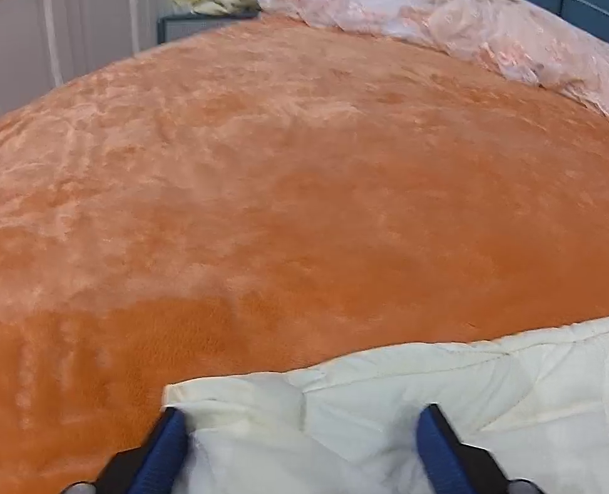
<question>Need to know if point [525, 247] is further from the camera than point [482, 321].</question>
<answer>yes</answer>
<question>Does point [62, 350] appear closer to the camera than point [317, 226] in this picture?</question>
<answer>yes</answer>
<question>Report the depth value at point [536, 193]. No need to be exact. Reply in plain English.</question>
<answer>About 0.26 m from the camera.</answer>
